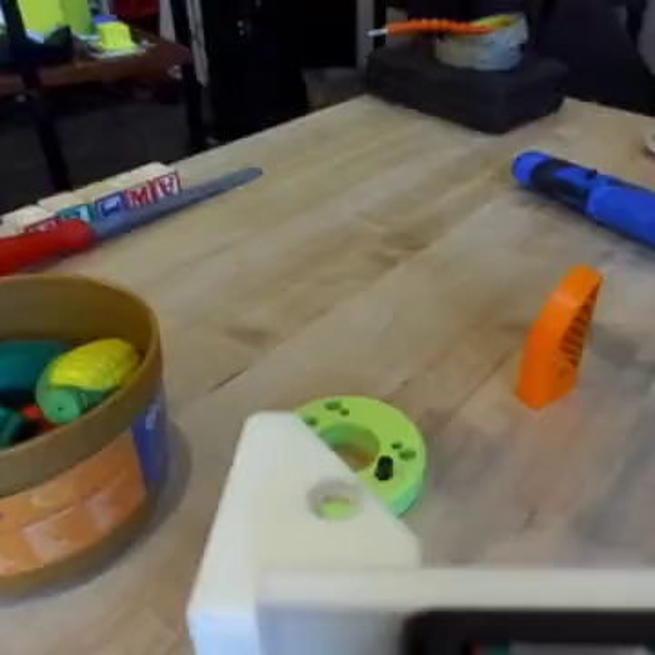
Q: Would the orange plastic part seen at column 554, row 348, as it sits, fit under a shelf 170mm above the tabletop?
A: Yes
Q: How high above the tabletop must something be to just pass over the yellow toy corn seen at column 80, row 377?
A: 107mm
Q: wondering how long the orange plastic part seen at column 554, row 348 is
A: 94mm
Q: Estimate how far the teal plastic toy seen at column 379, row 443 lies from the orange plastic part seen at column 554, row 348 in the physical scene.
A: 120mm
